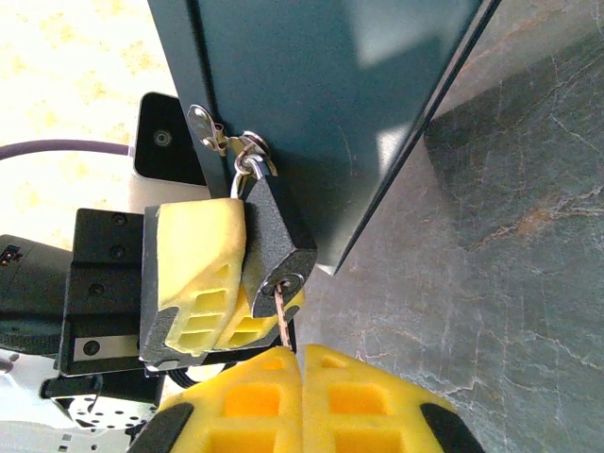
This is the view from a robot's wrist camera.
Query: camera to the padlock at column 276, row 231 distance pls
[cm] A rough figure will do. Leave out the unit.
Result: 9
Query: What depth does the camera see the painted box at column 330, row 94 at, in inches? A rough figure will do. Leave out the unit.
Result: 3
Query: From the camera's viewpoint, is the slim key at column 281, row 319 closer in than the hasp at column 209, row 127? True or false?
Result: true
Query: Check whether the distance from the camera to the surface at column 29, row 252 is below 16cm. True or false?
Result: false
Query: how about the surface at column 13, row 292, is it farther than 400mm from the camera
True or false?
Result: false
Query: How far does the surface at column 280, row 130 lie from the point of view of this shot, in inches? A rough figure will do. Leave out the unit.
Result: 4
